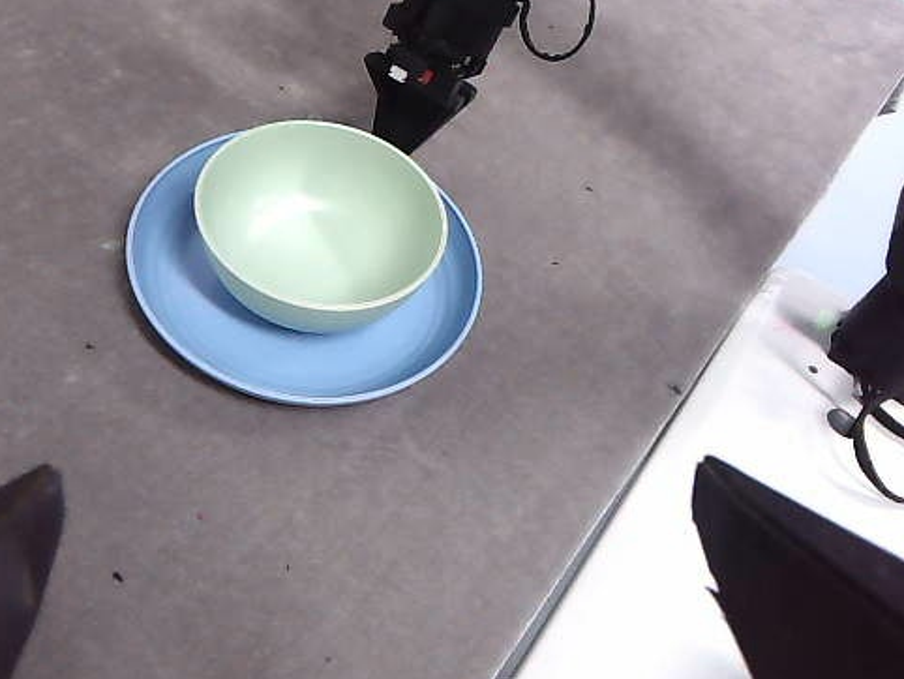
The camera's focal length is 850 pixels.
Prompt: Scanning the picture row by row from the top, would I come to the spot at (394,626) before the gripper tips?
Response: no

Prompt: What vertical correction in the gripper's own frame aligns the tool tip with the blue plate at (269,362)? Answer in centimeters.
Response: 13 cm down

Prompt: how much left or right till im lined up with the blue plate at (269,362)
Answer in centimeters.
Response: 6 cm to the left

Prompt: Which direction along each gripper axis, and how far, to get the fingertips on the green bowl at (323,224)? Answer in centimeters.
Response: 4 cm to the left, then 8 cm down, then 39 cm forward

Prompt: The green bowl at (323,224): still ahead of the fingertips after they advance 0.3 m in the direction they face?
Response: yes

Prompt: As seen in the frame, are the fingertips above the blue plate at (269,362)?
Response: no

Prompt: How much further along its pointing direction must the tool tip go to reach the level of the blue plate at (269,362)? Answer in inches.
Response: 12 in

